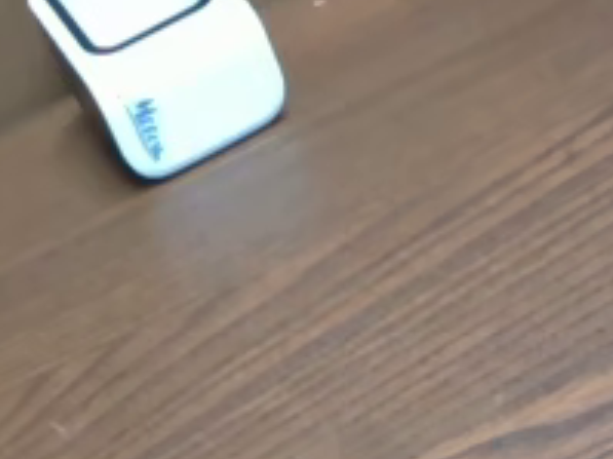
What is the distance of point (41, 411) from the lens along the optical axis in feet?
1.241

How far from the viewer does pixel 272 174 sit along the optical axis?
0.475 m

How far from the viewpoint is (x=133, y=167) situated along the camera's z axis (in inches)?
19.13

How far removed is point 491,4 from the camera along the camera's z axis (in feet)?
1.802

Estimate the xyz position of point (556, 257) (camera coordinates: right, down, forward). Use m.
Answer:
(0.083, 0.009, 0.379)

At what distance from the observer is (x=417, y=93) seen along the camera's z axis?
0.497m

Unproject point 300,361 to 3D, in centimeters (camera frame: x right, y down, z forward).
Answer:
(-0.4, 4.7, 36.7)

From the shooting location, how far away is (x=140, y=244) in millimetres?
456

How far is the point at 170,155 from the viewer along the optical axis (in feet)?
1.606

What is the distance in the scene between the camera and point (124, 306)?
42.0cm

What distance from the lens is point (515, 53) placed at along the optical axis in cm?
50.1

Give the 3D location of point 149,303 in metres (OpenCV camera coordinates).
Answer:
(-0.066, 0.031, 0.418)

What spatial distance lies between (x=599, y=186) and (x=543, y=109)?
63 mm
